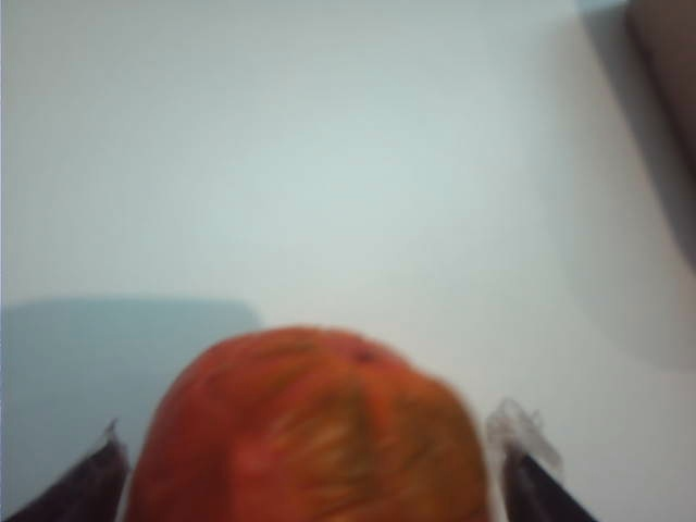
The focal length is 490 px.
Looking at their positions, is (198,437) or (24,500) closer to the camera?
(198,437)

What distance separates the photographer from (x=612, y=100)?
0.212m

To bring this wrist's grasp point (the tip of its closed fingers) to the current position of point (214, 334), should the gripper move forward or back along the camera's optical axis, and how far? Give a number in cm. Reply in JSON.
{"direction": "forward", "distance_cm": 5.8}

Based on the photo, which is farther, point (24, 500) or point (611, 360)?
point (611, 360)

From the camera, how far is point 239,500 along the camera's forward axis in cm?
7.4

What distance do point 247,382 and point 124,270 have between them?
86 mm

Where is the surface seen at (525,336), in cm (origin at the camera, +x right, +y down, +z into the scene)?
(5.8, 2.5, 17.0)

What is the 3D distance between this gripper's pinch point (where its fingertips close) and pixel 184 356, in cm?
7.0

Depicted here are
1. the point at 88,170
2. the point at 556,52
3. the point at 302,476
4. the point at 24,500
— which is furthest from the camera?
the point at 556,52

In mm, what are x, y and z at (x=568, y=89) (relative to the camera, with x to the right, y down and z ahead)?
(89, -73, 210)

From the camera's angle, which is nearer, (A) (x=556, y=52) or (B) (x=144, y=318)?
(B) (x=144, y=318)

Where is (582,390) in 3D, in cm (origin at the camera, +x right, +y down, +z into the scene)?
(7.6, 4.3, 16.7)

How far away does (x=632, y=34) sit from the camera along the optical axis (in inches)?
8.82

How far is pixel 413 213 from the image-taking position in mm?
178

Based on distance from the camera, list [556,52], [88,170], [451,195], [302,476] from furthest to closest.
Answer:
[556,52] → [451,195] → [88,170] → [302,476]

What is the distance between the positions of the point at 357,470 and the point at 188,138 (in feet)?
0.440

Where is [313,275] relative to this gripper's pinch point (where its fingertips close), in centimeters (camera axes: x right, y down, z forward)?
(-0.5, -3.3, 6.9)

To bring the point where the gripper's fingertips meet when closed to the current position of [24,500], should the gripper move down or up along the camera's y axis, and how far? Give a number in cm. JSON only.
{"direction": "down", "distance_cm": 2.6}

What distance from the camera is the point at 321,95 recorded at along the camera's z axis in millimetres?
188

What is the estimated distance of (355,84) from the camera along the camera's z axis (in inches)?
7.58

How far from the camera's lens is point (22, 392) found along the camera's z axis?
139 millimetres

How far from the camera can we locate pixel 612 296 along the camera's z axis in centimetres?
18.1

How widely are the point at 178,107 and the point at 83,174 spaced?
40 mm

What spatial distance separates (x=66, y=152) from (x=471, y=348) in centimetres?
14.9

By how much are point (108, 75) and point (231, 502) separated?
0.525 feet

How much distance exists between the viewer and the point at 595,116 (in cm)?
20.7
